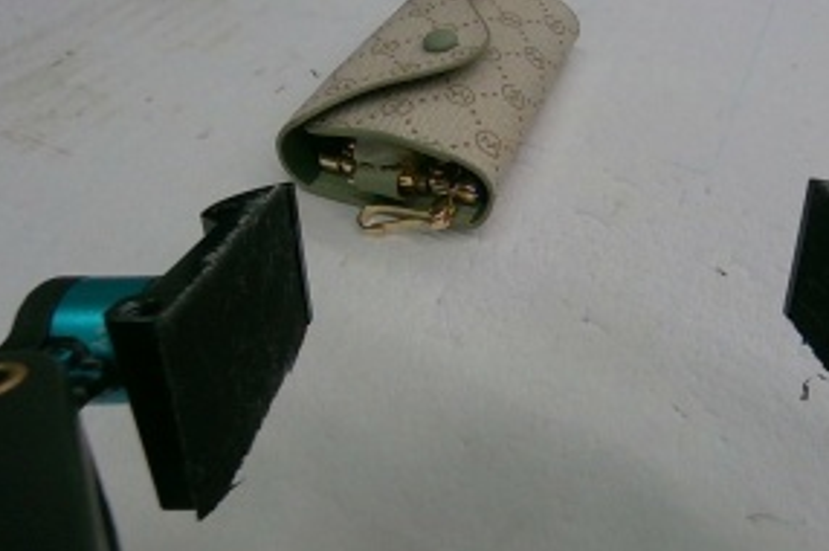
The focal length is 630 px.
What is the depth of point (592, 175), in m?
0.195
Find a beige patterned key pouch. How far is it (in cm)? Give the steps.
Position in the image: (436, 85)
Opposite edges: (347, 55), (520, 144)
Size in pixels = sqrt((520 - 347)**2 + (144 - 55)**2) = 195 px
Physical size ~ 5.8 cm
Depth = focal length * physical size / size in pixels = 630 * 5.8 / 195 = 18.7 cm
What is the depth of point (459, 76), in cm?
18.2
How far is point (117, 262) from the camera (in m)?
0.166
